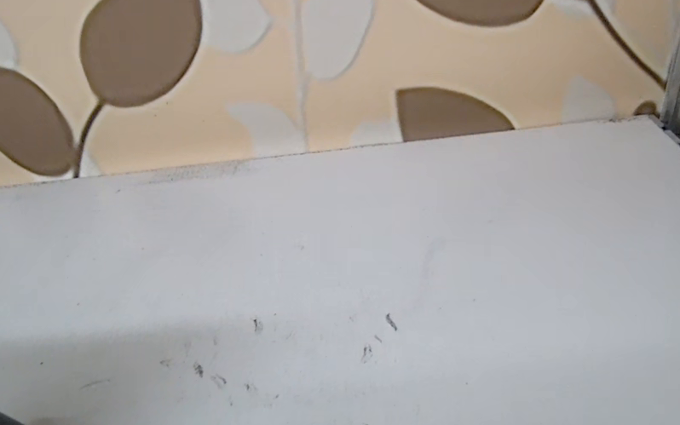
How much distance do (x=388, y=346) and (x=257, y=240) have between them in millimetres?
128

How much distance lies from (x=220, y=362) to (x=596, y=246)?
0.217 meters

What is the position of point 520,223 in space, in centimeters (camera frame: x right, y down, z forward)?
(11.3, 0.7, 35.1)

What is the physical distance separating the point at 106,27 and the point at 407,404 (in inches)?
13.92

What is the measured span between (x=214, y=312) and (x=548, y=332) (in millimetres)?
176

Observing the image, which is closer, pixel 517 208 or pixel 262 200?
pixel 517 208

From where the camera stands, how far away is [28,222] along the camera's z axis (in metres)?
0.423

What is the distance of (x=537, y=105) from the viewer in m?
0.485

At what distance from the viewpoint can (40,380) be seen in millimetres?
288

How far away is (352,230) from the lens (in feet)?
1.206

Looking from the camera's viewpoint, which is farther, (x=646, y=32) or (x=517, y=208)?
(x=646, y=32)

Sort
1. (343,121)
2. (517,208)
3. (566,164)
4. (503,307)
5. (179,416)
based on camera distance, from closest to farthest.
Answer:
(179,416) < (503,307) < (517,208) < (566,164) < (343,121)

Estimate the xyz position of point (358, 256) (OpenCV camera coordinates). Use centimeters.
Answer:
(1.3, 2.6, 34.2)

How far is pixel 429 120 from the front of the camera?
1.605 ft

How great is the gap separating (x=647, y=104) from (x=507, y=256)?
256 millimetres

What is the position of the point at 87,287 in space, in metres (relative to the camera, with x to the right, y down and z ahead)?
(-0.148, 0.043, 0.350)

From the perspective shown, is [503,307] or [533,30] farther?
[533,30]

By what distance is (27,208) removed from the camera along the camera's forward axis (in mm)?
439

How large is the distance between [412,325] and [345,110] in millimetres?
239

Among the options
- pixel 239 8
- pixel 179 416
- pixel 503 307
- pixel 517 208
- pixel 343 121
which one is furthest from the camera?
pixel 343 121

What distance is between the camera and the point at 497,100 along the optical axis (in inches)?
19.01

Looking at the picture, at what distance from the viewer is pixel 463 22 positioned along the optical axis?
17.91 inches

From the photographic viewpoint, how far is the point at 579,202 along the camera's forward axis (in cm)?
36.2
